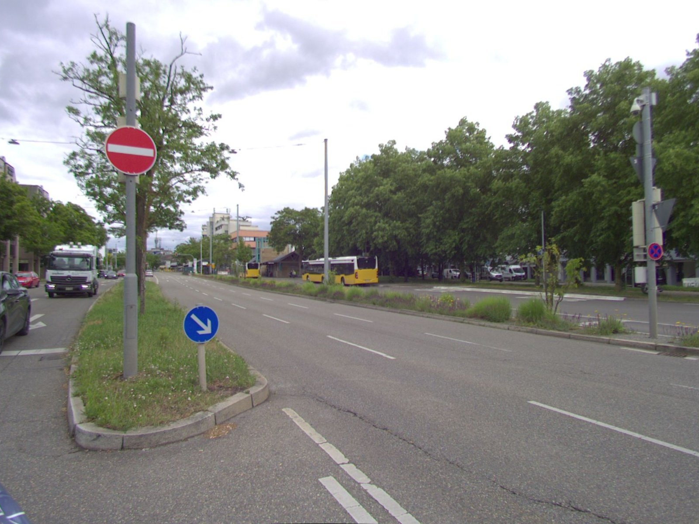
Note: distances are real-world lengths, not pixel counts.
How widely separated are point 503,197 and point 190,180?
30.3 metres

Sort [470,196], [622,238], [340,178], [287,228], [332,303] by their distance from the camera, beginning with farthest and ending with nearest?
[287,228] → [340,178] → [470,196] → [622,238] → [332,303]

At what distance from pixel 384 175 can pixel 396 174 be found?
3.58 meters

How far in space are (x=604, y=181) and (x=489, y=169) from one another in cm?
1208

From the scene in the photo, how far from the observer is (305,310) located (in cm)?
2050

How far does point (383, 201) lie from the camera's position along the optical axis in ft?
154

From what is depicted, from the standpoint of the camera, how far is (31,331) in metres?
10.7

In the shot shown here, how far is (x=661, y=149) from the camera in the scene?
77.4 feet

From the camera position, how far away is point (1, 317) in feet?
25.8

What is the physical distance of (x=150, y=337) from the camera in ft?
29.6

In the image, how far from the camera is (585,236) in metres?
31.1

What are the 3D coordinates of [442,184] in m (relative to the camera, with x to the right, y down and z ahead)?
(8.70, -7.12, 41.36)

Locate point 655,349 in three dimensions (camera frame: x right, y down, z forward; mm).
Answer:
(6997, 1943, 10413)

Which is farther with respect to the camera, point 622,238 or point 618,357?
point 622,238

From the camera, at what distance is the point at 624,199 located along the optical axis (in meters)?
28.0

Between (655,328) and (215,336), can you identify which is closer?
(215,336)

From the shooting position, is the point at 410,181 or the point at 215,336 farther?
the point at 410,181

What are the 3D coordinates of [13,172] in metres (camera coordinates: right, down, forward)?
(-47.17, -12.19, 58.60)

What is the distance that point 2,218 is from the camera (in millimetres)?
36574

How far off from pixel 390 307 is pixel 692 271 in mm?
43968

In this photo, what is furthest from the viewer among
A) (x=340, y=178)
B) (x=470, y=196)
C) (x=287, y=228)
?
(x=287, y=228)

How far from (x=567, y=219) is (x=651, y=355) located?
23.9 metres

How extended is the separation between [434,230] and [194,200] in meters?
33.5
